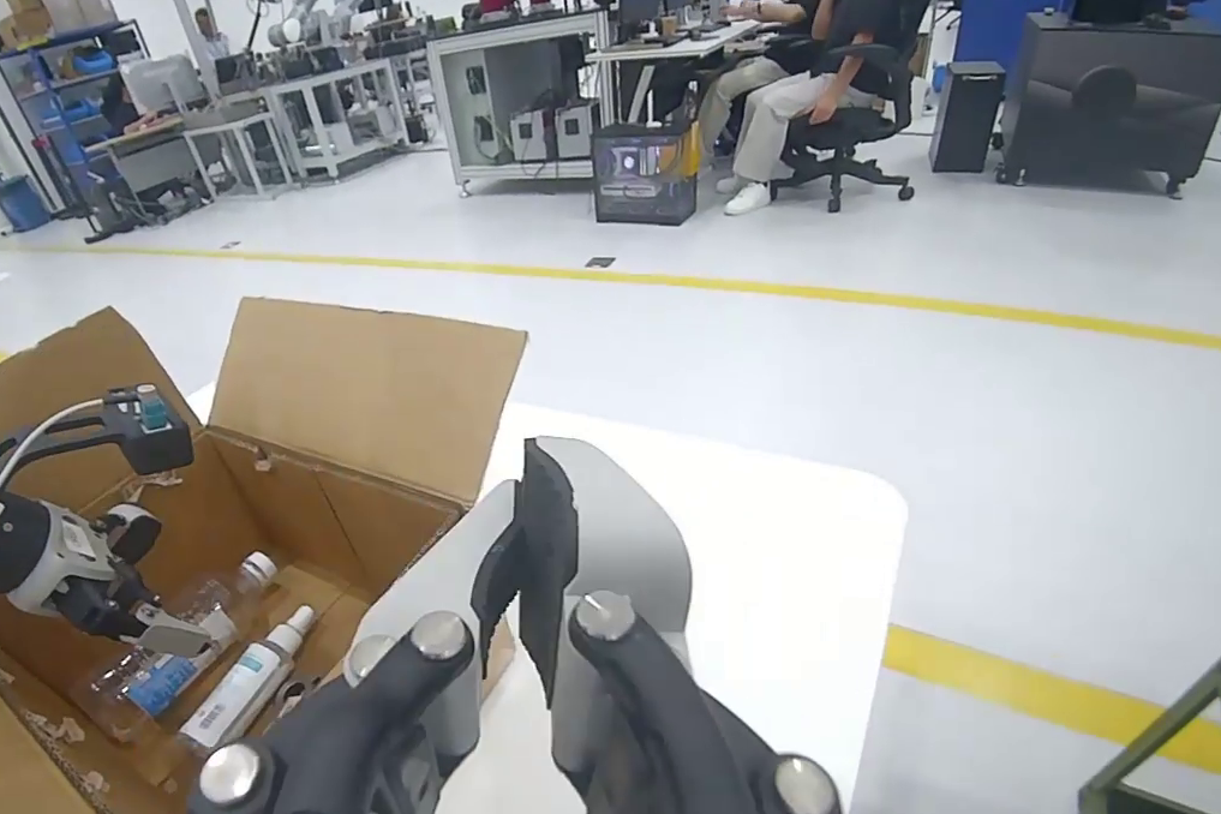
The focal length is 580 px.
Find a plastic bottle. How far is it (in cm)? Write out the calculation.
Location: (249, 684)
Edge pixels: (196, 750), (311, 609)
Size in the image = sqrt((311 - 196)**2 + (750 - 609)**2) = 182 px
Actual size ~ 13.5 cm
Distance from the camera = focal length * actual size / size in the image = 580 * 13.5 / 182 = 43.0 cm
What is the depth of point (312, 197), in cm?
425.2
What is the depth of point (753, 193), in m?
2.693
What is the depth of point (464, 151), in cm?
351.6
